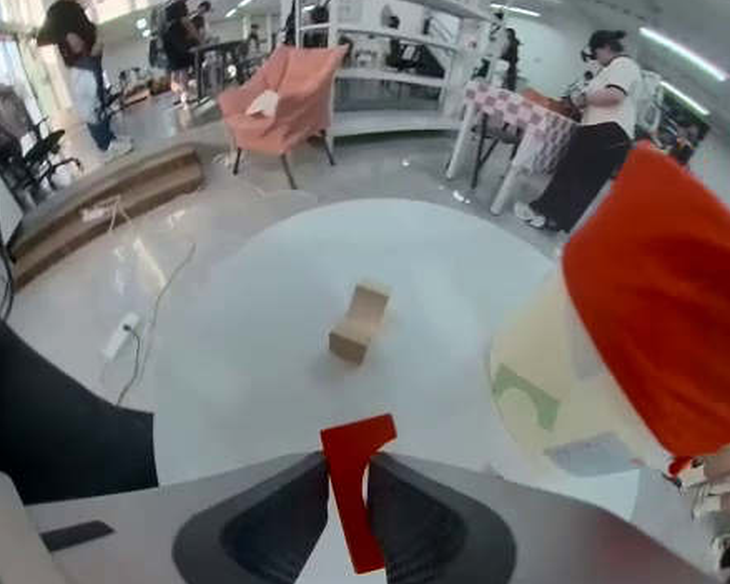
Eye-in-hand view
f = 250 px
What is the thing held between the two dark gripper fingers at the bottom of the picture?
It is a red block with a curved cut-out in one side.
Does the camera see the pink-draped chair @ column 278, row 100 at a greater distance than the spot at column 366, row 158? Return a boolean.
false
What's the length of the vector from the spot at column 315, row 193 to the pink-draped chair @ column 278, row 100, in metres? Tell me briefly.
Approximately 0.59 m.
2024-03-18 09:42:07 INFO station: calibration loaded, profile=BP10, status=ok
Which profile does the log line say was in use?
Profile BP10
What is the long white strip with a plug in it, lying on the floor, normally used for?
It is normally used to supply power to plugged-in electrical devices.
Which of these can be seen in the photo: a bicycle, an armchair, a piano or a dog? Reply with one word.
Armchair
